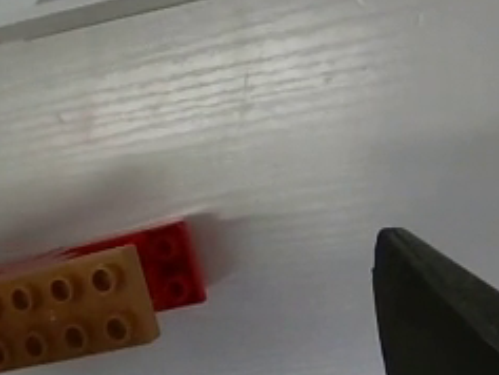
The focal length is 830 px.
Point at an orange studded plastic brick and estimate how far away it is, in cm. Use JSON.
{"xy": [72, 308], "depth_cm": 27.0}
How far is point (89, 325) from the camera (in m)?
0.27
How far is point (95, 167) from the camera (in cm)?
33.7
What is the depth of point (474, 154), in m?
0.28
